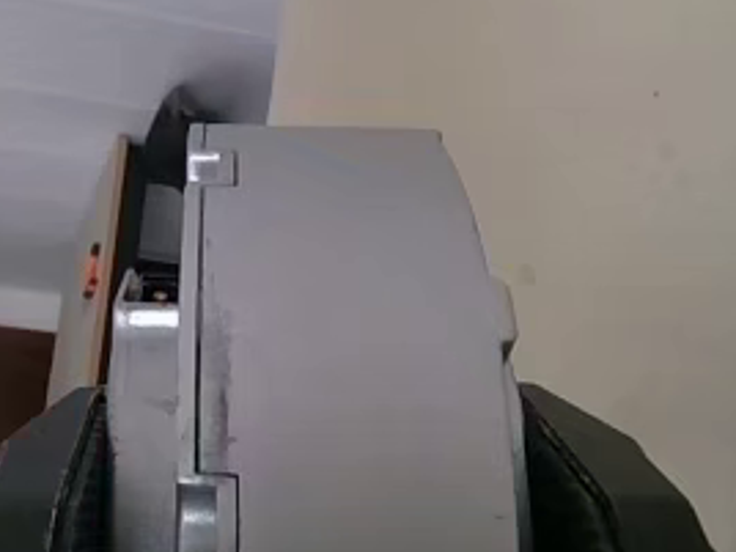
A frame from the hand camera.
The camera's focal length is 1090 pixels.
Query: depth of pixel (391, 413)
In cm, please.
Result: 8.0
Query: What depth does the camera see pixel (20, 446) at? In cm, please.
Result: 7.9
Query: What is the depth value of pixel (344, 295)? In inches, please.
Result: 3.4
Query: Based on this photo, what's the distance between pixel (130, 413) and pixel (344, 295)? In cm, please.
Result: 2.0
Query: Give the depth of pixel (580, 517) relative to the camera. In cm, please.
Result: 7.8
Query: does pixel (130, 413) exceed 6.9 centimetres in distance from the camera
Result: Yes.
